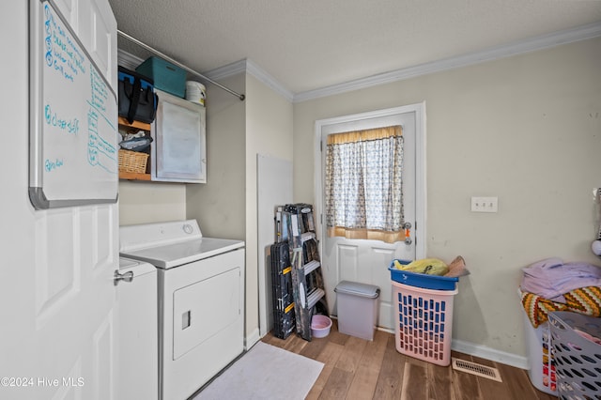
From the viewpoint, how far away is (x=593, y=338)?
1302mm

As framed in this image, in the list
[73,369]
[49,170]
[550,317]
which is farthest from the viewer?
[550,317]

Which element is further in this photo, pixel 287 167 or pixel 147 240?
pixel 287 167

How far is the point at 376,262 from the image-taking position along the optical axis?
2533 mm

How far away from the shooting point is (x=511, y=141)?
2.00 m

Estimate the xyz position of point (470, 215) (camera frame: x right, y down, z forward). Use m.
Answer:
(1.45, 0.13, 2.13)

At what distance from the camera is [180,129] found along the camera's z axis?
2107 mm

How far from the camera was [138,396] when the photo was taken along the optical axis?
1.29 meters

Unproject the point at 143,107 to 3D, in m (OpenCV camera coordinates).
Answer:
(-1.11, -0.65, 1.77)

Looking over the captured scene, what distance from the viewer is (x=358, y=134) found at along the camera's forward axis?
2570mm

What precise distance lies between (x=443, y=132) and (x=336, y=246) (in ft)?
4.94

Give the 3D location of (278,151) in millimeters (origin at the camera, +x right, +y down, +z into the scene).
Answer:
(-236, -518, 2676)

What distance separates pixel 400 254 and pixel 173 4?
2.63 m

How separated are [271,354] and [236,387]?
1.36 ft

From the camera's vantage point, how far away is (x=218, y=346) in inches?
73.0

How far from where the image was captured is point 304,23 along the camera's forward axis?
5.65ft

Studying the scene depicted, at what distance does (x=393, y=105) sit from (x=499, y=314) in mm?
2019

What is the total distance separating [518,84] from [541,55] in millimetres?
236

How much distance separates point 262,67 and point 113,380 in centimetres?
237

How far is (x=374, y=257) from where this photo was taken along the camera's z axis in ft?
8.34

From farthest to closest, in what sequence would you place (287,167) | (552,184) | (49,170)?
(287,167), (552,184), (49,170)

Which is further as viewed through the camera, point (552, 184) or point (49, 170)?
point (552, 184)

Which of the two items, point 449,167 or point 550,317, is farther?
point 449,167
